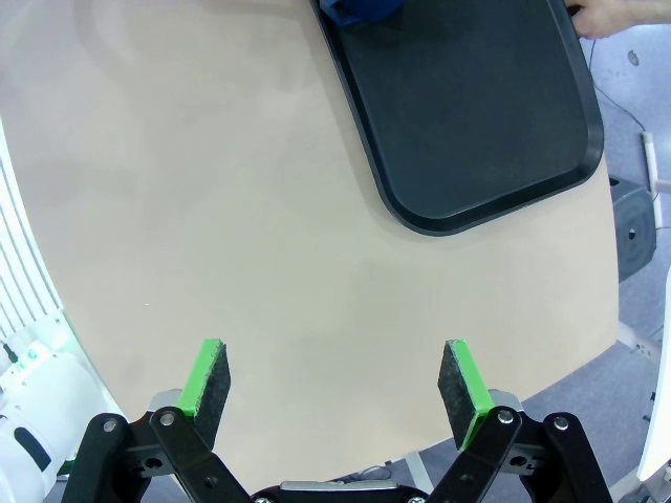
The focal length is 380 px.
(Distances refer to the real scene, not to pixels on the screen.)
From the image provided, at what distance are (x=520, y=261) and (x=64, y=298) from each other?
0.466 meters

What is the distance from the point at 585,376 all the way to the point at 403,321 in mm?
1674

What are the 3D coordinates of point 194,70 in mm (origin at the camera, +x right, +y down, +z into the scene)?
(-121, -161, 279)

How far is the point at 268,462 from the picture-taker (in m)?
0.383

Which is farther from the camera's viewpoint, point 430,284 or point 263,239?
point 430,284

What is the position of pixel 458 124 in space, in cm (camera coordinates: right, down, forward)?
(11.0, -12.2, 31.4)

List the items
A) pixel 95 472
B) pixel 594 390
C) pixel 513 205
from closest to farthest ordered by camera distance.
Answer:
pixel 95 472 → pixel 513 205 → pixel 594 390

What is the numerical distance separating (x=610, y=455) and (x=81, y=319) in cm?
272.3

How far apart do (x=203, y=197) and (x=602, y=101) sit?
64.54 inches

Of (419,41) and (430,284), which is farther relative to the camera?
(430,284)

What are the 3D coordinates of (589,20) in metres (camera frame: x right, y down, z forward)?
(0.328, -0.311, 0.339)

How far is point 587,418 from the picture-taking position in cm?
157.0

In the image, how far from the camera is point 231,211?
1.027 feet

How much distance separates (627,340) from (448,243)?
67.0 cm

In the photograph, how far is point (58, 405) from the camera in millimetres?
378

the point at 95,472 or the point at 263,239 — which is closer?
the point at 95,472

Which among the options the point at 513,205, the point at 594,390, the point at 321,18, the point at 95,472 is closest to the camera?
the point at 95,472

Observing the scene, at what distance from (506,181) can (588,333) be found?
0.236m

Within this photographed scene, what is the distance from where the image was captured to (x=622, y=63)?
1.176 m

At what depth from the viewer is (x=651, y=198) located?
2.899ft

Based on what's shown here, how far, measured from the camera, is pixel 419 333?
36.3 cm

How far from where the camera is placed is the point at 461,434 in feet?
0.329

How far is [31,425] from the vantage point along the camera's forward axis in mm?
318
